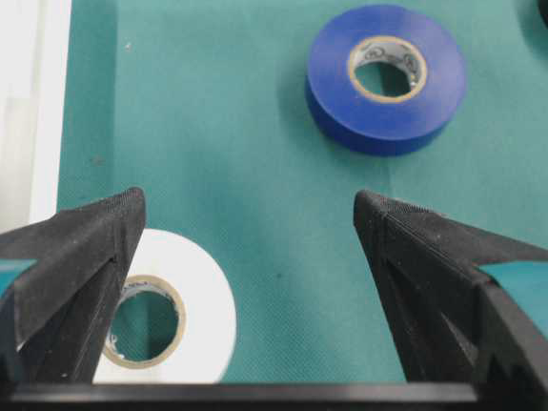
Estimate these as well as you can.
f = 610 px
the blue tape @ x=373, y=124 how wide
(in centimeters) Round it. Don't use digits.
Seven centimetres
I'm wondering how far the blue tape @ x=373, y=124 is from the white tape roll @ x=170, y=265. (in centimeters) Round it. Don't use digits.
Eleven centimetres
Estimate how far from the lens the blue tape @ x=373, y=124 is. (in centimeters) Round it. Don't use digits.
Twenty-seven centimetres
